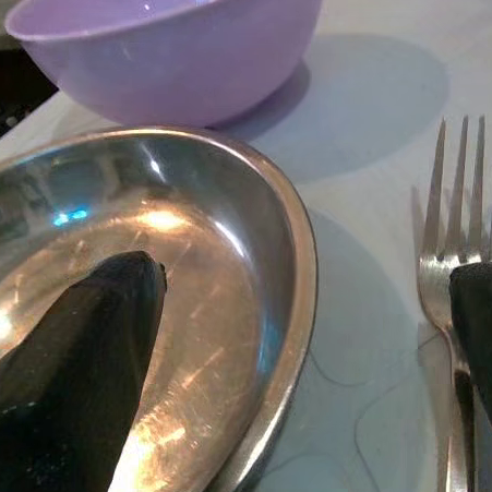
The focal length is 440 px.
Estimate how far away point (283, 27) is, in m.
0.166
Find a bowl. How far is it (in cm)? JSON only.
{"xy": [189, 62], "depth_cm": 15.3}
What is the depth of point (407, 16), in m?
0.268
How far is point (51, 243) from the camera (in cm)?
17.6
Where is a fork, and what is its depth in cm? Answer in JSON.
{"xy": [436, 264], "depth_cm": 13.3}
